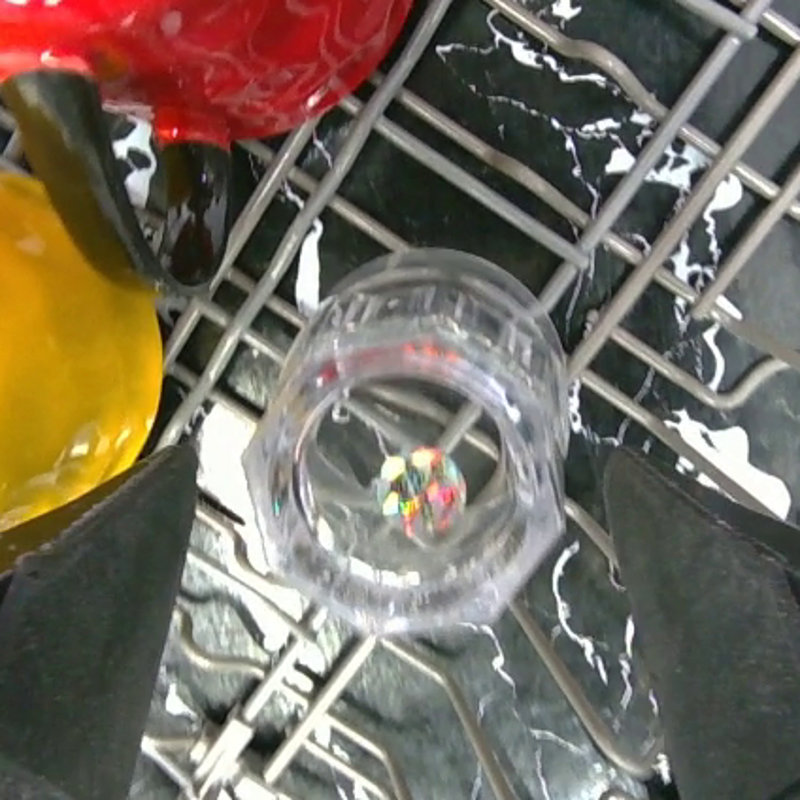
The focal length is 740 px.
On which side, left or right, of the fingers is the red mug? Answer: Left, as far as I can tell.
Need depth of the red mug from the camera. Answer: The depth is 9.9 cm.
